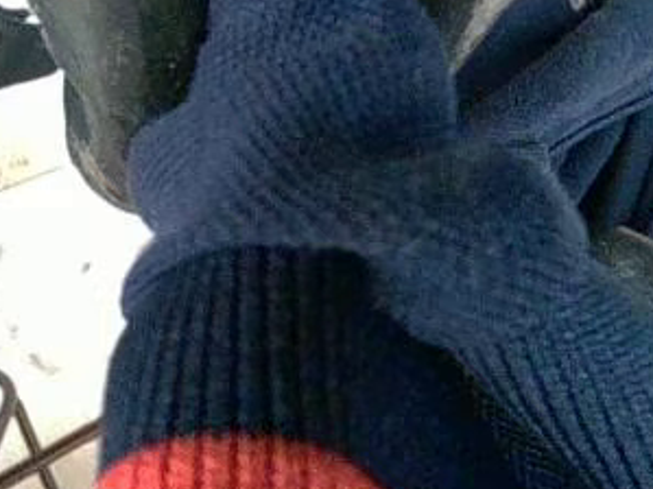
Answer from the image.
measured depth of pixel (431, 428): 65 mm
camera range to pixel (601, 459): 68 mm
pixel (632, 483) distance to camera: 68 mm
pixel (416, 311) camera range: 63 mm
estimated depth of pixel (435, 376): 67 mm
